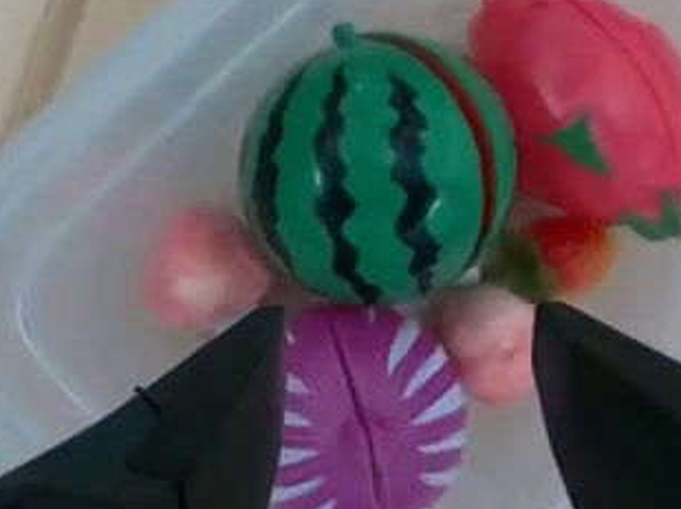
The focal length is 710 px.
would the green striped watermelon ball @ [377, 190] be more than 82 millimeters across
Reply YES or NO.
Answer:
NO
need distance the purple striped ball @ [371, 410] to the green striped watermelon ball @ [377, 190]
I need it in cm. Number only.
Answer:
4.9
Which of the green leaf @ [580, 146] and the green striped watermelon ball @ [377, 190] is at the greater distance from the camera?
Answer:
green leaf
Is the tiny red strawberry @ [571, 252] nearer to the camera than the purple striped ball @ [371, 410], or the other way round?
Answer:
purple striped ball
